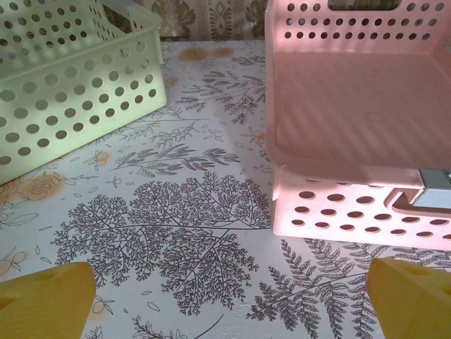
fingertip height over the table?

80 millimeters

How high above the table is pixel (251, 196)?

0 millimeters

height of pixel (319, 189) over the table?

63 millimeters

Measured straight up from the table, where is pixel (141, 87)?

35 millimeters

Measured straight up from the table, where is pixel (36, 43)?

29 millimeters

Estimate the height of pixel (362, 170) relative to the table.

84 millimeters

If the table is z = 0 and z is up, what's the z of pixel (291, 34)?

27 millimeters

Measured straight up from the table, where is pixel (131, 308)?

0 millimeters

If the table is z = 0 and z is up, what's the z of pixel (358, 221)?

33 millimeters

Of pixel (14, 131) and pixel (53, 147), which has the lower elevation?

pixel (53, 147)

